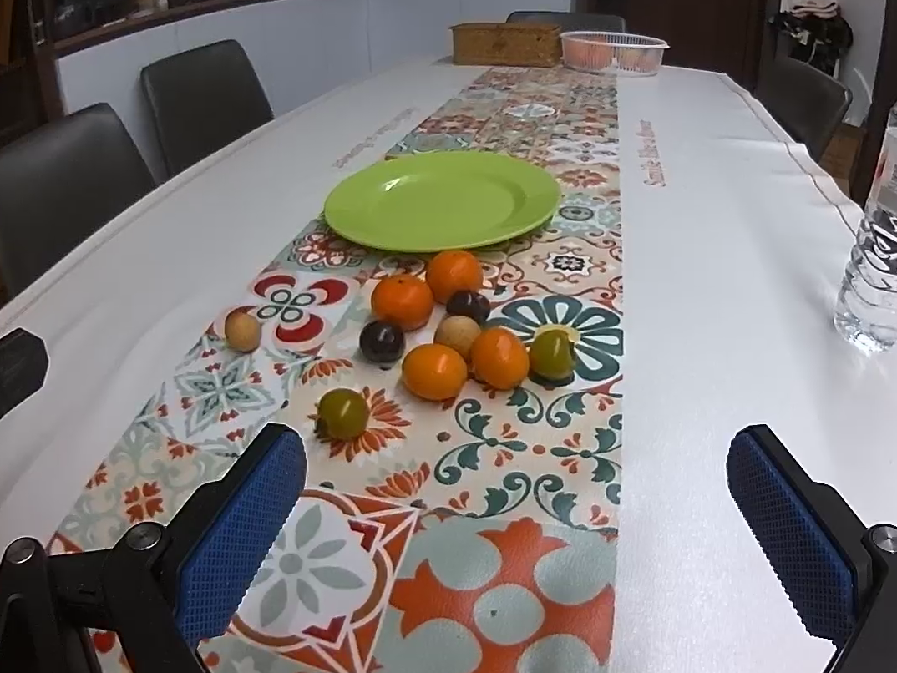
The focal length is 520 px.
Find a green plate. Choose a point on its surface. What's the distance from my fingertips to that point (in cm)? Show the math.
Where the fingertips would meet: pixel (521, 415), depth ≈ 12.9 cm
Green plate: pixel (433, 201), depth ≈ 48.6 cm
Forward = object depth - fingertip depth = 48.6 - 12.9 = 35.7 cm
Right of the fingertips ≈ -8.2 cm
Down from the fingertips ≈ -10.5 cm
Straight-line distance = √(forward² + right² + down²) = √(35.7² + (-8.2)² + (-10.5)²) = 38.1 cm
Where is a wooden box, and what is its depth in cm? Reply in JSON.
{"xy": [478, 43], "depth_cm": 114.6}
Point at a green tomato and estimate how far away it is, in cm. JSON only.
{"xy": [340, 412], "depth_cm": 24.2}
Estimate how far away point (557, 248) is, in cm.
42.3
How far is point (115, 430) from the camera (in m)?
0.24
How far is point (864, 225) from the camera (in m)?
0.29
